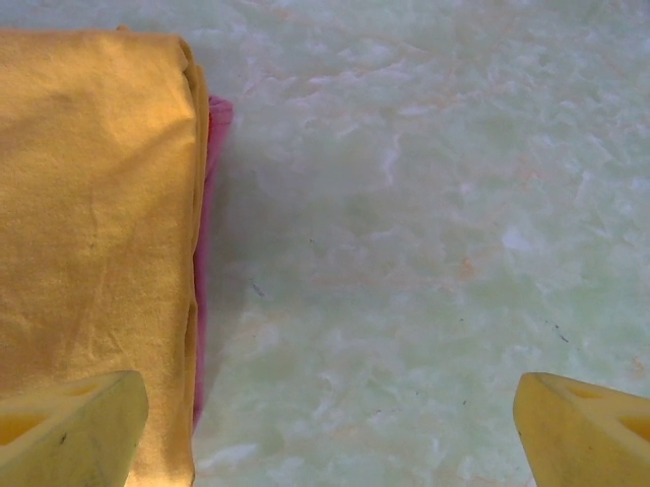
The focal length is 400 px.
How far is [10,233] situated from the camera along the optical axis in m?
0.160

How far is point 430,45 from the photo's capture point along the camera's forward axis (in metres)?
0.316

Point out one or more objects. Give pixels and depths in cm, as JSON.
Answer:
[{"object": "folded yellow-orange t-shirt", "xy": [92, 233], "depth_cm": 16.9}]

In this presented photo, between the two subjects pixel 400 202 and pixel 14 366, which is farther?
pixel 400 202

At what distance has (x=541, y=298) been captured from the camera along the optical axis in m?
0.255

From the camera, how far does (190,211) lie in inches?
7.04

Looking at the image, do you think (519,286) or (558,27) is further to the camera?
(558,27)

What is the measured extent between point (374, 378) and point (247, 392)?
7.1cm

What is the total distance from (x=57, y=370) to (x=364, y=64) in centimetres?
27.2

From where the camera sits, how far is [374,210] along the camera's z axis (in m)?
0.261

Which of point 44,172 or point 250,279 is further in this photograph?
point 250,279

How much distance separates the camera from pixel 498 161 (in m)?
0.286

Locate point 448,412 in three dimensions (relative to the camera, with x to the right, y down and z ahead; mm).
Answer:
(70, 96, 225)

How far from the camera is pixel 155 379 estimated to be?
6.29 inches

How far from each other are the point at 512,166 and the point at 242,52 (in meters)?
0.213

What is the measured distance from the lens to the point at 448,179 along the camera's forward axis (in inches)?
10.87

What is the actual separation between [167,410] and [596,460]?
0.480ft

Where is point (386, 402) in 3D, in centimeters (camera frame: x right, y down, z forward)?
(3.4, 8.9, 22.3)
